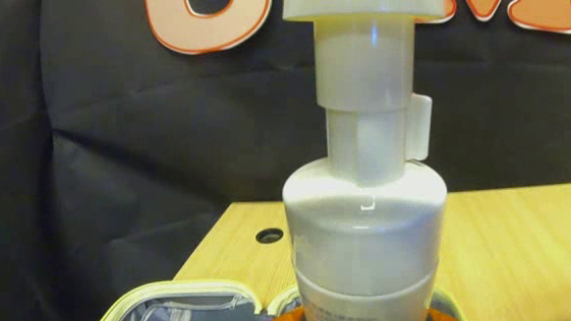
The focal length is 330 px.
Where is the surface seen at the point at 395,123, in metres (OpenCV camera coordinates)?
(0.027, -0.011, 0.078)

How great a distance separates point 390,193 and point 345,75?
36mm

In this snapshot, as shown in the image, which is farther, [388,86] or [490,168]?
[490,168]

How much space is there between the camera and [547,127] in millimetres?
491

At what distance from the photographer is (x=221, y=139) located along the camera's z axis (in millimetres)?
657

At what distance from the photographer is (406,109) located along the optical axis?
0.258 ft

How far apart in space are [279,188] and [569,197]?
2.142 ft

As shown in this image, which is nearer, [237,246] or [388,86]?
[388,86]

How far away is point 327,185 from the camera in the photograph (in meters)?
0.086

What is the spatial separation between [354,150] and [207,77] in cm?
56.5

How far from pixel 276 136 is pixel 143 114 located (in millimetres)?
304

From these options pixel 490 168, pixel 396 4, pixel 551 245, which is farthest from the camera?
pixel 490 168

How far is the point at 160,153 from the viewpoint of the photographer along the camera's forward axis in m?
0.707

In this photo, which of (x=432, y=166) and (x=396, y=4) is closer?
(x=396, y=4)

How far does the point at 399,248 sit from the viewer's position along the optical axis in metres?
0.076

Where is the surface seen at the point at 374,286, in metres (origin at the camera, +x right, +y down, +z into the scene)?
(0.023, 0.040, 0.081)

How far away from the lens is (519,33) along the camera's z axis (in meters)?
0.416

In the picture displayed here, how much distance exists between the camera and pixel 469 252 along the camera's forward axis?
463mm

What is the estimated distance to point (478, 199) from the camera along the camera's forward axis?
1.955 ft

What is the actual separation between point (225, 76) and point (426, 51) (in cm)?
36.0

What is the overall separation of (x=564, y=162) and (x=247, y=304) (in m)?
0.703

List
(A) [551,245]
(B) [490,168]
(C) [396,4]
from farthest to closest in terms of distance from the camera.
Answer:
1. (B) [490,168]
2. (A) [551,245]
3. (C) [396,4]

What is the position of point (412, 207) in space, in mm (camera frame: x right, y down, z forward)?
(32, 14, 76)
